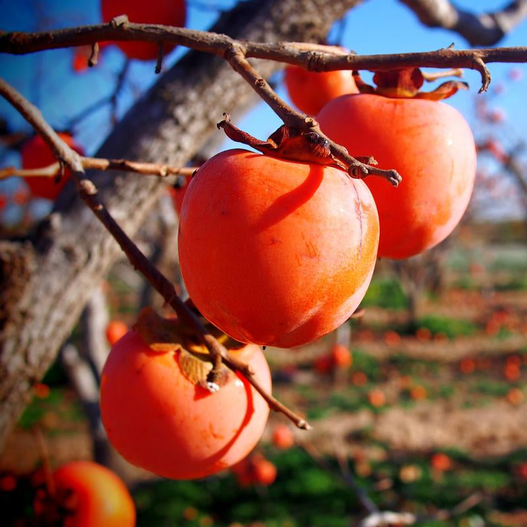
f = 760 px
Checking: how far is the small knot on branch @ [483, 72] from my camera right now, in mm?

290 millimeters or so.

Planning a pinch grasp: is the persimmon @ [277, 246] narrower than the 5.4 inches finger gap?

Yes

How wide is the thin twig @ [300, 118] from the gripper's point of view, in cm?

Something like 0.6 centimeters.

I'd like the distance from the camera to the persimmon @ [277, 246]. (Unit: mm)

285 millimeters.

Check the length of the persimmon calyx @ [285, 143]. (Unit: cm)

Somewhere around 5.2 centimeters.

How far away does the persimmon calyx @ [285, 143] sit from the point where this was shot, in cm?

29.2 centimeters from the camera.

